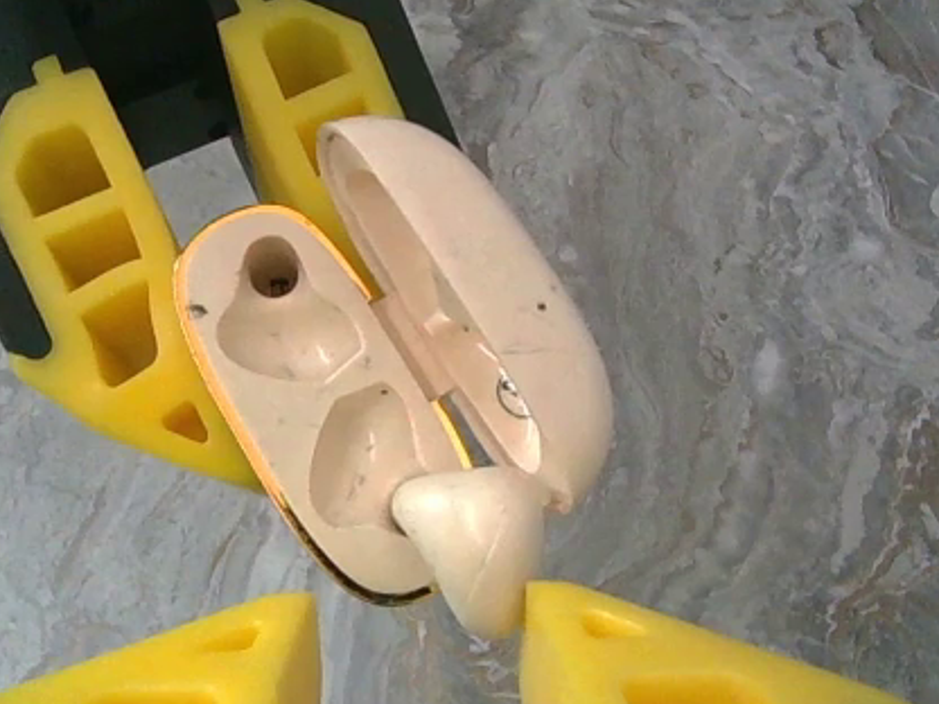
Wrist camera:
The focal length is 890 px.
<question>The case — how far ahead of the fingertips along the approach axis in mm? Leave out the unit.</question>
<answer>26</answer>
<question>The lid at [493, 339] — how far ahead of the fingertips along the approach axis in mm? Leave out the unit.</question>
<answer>18</answer>
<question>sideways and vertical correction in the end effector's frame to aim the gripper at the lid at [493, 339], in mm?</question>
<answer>right by 8, then up by 25</answer>
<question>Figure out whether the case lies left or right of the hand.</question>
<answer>left</answer>
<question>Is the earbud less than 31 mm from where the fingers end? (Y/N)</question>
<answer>Y</answer>
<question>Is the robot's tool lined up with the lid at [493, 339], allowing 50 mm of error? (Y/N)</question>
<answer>Y</answer>
